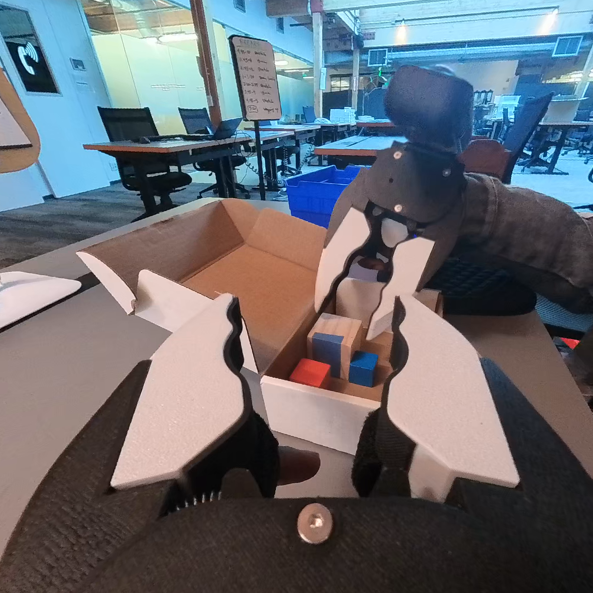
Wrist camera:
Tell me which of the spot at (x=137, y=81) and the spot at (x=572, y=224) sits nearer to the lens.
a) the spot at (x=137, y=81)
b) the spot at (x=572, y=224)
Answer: b
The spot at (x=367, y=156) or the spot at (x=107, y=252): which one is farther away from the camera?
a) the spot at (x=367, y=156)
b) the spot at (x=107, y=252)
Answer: a
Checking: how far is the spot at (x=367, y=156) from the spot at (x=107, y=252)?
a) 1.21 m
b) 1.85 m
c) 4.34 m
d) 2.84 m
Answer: b
